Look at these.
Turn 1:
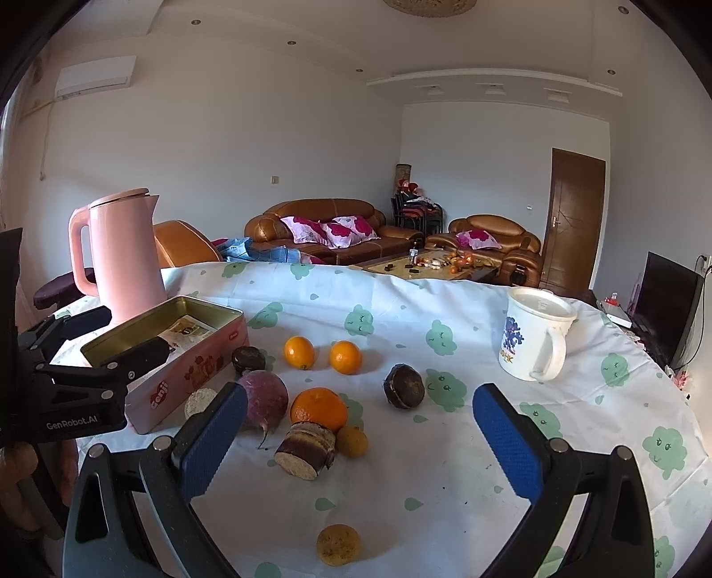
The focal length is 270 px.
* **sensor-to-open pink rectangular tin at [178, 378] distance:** 22cm
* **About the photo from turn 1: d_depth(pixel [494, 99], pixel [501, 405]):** 283cm
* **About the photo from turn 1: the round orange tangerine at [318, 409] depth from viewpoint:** 21cm
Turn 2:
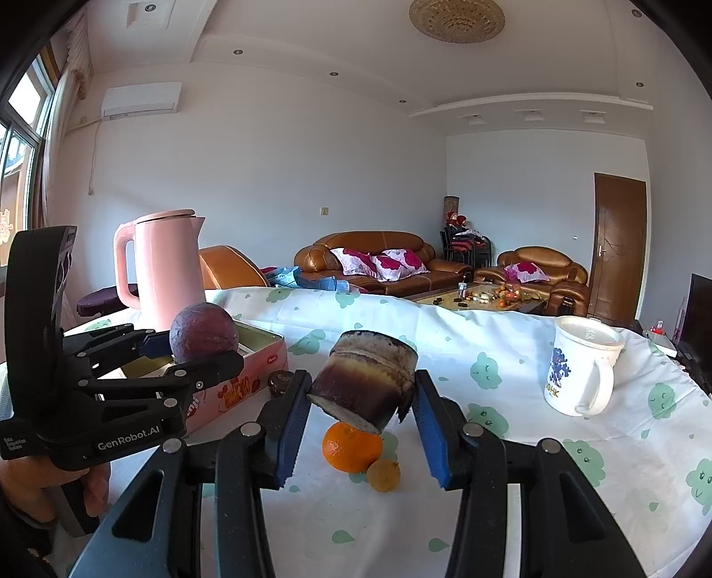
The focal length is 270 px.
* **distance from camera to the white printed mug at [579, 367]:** 21cm
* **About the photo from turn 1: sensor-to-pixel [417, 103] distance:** 373cm
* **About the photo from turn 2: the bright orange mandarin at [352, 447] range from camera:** 19cm
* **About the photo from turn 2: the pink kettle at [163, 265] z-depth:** 37cm
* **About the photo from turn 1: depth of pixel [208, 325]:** 37cm
